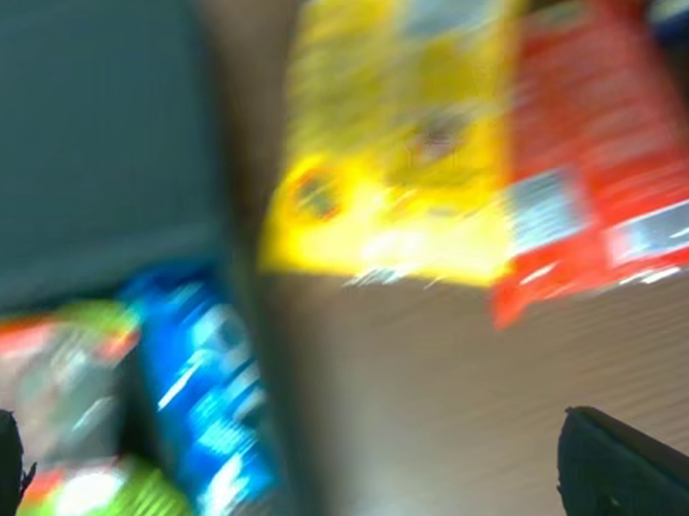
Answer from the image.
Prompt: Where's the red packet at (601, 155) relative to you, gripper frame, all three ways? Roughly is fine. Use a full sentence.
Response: Along the gripper's own axes, the red packet at (601, 155) is offset from the fingertips by 14 cm to the right, 1 cm up and 17 cm forward.

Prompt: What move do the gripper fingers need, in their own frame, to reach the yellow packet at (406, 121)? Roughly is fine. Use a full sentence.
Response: Along the gripper's own axes, the yellow packet at (406, 121) is offset from the fingertips by 5 cm to the right, 2 cm up and 18 cm forward.

